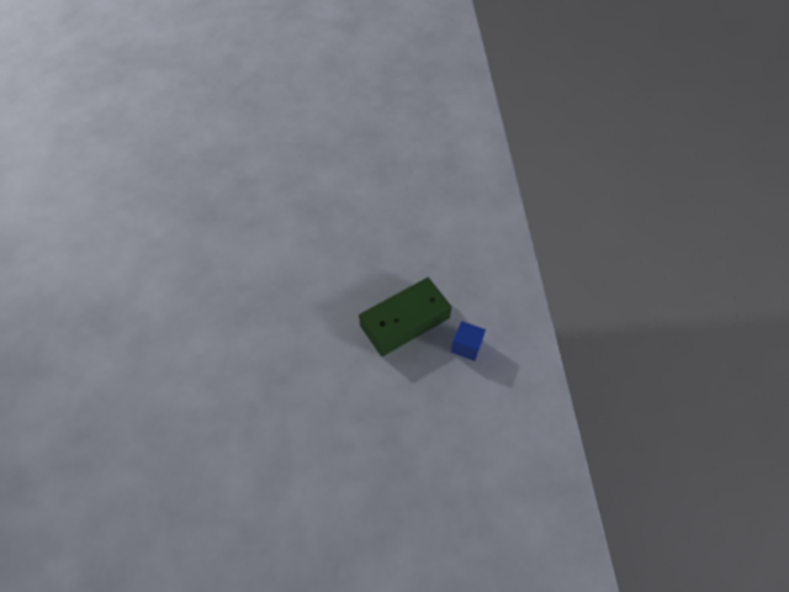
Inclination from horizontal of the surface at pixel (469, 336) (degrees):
0 degrees
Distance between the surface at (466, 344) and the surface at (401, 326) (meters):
0.07m
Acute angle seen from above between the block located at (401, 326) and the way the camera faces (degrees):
57 degrees
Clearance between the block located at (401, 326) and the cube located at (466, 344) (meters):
0.02m
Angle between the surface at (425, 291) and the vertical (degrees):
89 degrees
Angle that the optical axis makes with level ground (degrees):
58 degrees
